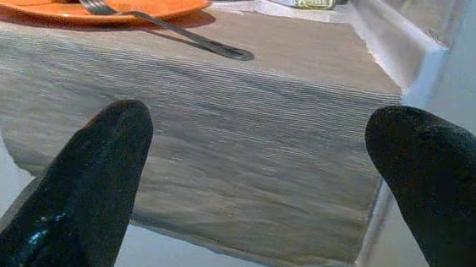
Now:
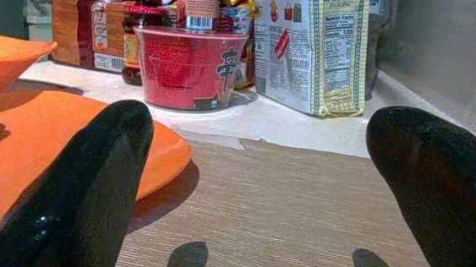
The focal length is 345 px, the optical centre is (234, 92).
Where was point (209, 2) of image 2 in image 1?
out of view
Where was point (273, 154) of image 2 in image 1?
[261, 16]
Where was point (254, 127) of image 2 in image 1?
[252, 9]
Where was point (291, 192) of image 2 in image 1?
[267, 26]
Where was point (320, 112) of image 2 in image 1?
[299, 4]
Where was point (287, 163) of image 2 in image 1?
[269, 19]
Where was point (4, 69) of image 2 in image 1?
out of view
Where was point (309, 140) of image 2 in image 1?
[286, 15]
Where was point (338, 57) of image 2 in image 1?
out of view
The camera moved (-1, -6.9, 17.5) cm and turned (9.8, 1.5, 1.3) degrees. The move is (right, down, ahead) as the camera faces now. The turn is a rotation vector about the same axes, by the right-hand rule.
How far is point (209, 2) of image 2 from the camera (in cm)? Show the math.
Same point in image 1: out of view, so can't triangulate
Depth by eye ≈ 39.4 cm
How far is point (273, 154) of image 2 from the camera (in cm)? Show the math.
Same point in image 1: (261, 16)
Lens distortion: small
With the camera's turn undone = (261, 16) rotated by (-9.8, -1.5, -1.3) degrees = (250, 76)
Shift in y = 76 - 154 = -78 px
Pixels from centre = 76 - 92 = -16 px
Depth = (focal length · move down - pixels from centre · move ahead) / shift = (345 · (-6.9) - (-16) · 17.5) / (-78) = (-2380.5 - (-280)) / (-78) = -2100.5 / (-78) = 26.9 cm
